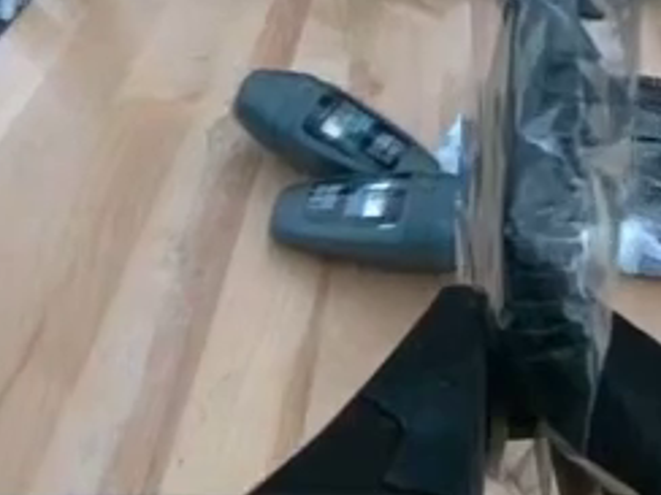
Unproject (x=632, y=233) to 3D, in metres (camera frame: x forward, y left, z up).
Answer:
(0.402, -0.142, 0.006)

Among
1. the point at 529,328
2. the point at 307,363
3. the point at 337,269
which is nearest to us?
the point at 529,328

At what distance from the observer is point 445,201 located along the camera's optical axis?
386 mm

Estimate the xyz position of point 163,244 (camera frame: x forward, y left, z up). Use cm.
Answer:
(42.6, 7.7, 0.2)

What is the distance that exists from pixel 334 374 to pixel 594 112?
0.288 metres

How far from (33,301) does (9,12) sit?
10.23 inches

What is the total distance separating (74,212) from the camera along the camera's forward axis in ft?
1.450

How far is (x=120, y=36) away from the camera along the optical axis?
1.837 feet

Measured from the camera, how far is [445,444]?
0.220 feet

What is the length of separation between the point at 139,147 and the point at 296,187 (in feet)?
0.348

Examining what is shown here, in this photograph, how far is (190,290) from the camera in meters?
0.404

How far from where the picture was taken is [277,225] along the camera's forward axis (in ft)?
1.354

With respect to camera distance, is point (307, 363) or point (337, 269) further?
point (337, 269)

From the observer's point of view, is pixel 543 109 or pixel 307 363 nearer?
pixel 543 109

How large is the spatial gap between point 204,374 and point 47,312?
0.079 m

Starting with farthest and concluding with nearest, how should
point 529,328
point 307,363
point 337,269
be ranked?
point 337,269 > point 307,363 > point 529,328

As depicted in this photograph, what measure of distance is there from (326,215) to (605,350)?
0.320 m

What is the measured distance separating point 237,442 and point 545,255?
276 mm

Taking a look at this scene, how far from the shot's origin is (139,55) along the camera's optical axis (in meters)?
0.544

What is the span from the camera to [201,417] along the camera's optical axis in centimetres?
35.5

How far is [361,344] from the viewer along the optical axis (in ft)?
1.246

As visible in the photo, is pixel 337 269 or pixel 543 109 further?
pixel 337 269

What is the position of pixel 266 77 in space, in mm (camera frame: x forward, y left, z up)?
(452, 32, 88)
